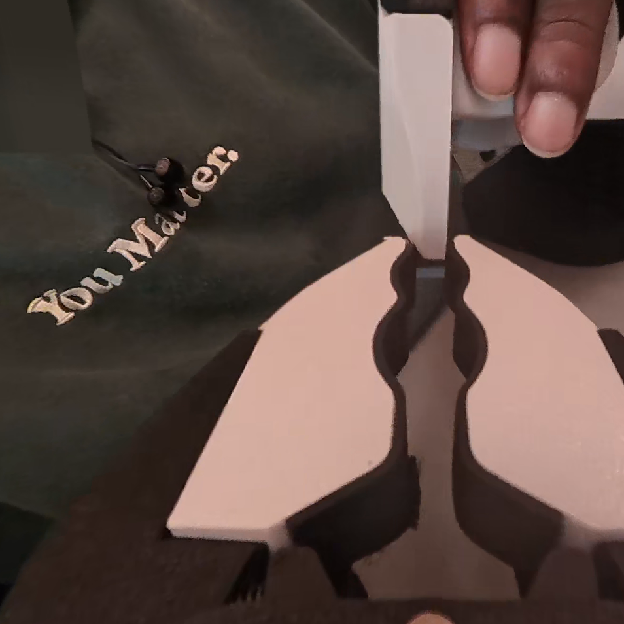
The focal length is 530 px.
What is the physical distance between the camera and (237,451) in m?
0.079

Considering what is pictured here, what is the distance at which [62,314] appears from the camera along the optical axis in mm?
264

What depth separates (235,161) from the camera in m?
0.283

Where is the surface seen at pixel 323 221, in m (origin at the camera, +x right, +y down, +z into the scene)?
(0.010, -0.054, 0.310)

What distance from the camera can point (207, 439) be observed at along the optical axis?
81mm

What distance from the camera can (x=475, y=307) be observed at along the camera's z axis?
0.096 metres

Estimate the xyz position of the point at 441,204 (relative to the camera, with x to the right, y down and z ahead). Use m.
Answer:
(0.031, -0.025, 0.117)

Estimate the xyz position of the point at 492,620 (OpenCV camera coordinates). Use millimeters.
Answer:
(18, 30, 51)

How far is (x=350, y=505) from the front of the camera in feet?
0.229

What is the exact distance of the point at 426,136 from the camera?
0.111 meters

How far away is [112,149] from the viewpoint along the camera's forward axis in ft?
0.883

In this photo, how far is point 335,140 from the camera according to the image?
30.5 centimetres
